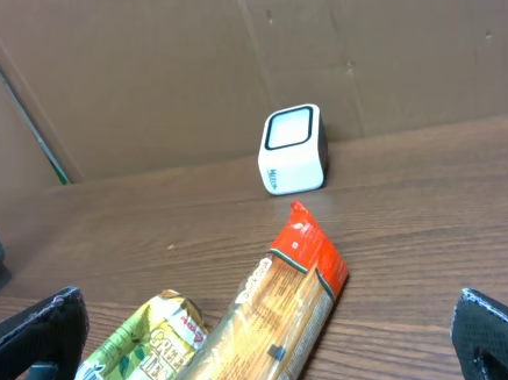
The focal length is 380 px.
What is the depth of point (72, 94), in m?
0.880
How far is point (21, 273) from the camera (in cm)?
61.3
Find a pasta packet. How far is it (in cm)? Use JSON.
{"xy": [257, 348], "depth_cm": 26.6}
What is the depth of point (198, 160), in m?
0.821
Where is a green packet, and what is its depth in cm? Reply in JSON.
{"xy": [151, 345], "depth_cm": 31.4}
